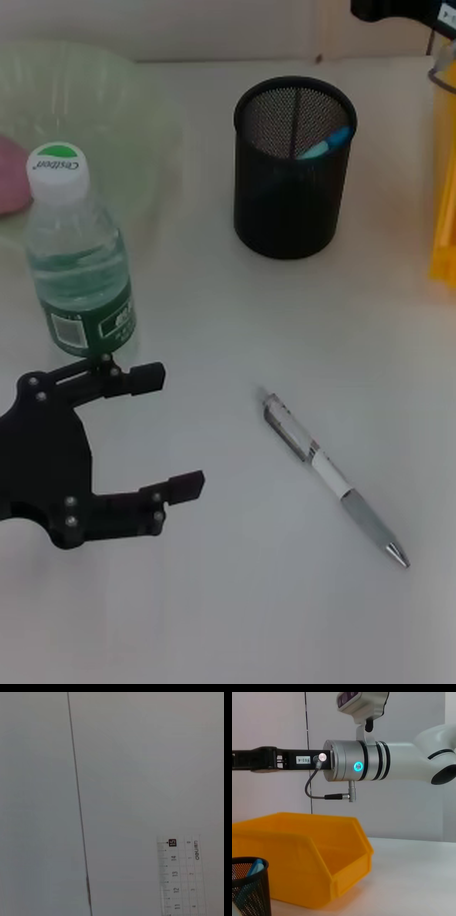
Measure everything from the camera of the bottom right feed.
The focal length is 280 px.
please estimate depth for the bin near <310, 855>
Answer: 41.8 centimeters
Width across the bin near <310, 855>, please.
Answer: 22.7 centimeters
